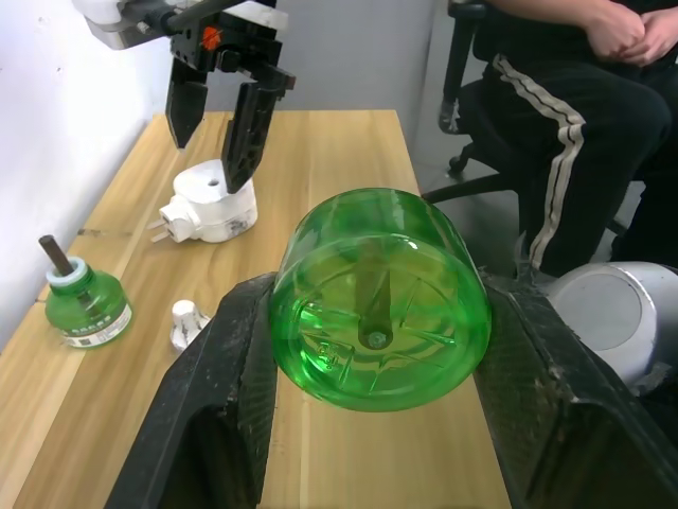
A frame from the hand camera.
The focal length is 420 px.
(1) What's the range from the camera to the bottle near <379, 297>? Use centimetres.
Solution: 7.9 centimetres from the camera.
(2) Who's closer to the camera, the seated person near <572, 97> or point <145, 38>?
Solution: Point <145, 38> is closer to the camera.
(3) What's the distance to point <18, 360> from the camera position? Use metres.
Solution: Point <18, 360> sits about 0.243 metres away.
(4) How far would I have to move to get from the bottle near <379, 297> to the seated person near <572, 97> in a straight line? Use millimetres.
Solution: My estimate is 833 millimetres.
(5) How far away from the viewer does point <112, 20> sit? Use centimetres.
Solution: Point <112, 20> sits about 20.9 centimetres away.
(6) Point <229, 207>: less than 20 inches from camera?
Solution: Yes.
